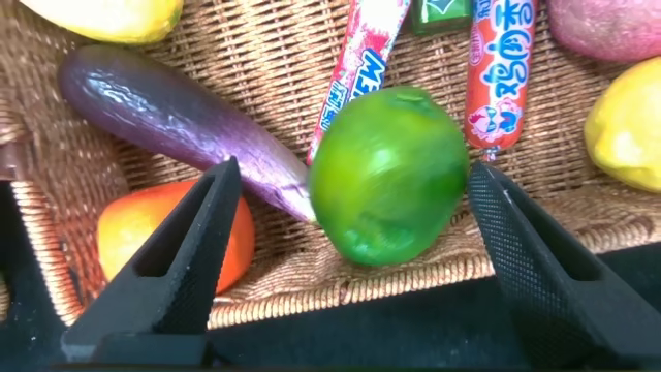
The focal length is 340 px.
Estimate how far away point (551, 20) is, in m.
0.164
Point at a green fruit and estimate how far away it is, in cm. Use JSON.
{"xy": [388, 169], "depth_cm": 12.7}
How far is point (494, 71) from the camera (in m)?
0.167
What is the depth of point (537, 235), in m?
0.089
